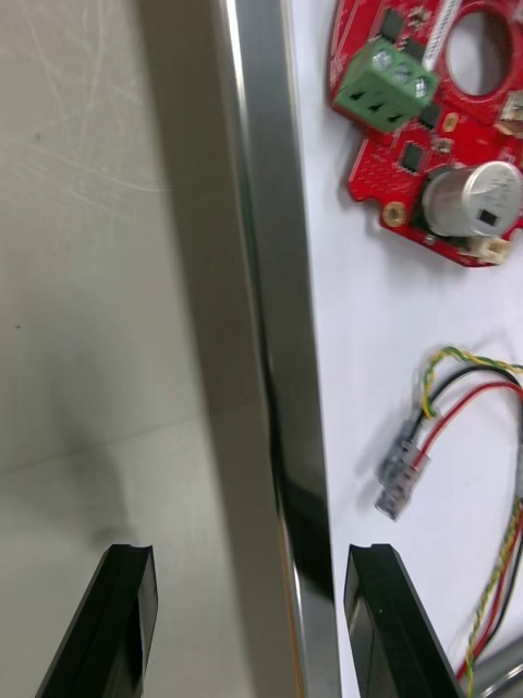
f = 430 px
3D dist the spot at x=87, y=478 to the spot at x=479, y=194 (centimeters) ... 11.7
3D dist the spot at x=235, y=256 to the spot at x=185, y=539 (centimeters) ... 8.0
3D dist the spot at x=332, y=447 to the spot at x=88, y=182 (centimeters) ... 9.8
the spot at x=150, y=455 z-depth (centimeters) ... 11.0
